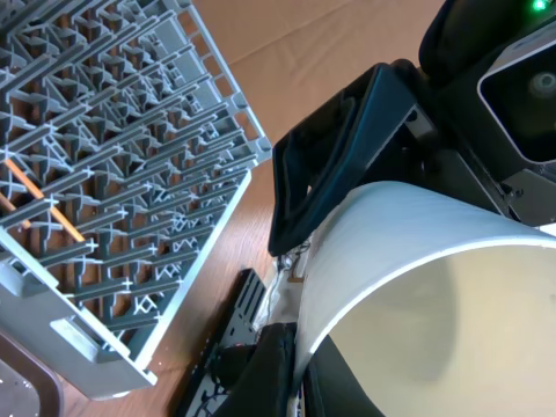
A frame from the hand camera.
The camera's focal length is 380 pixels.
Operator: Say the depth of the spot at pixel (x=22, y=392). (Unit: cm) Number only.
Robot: 36.0
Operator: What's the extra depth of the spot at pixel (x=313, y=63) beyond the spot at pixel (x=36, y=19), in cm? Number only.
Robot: 37.0
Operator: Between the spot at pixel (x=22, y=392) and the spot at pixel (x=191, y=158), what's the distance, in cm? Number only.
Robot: 39.5
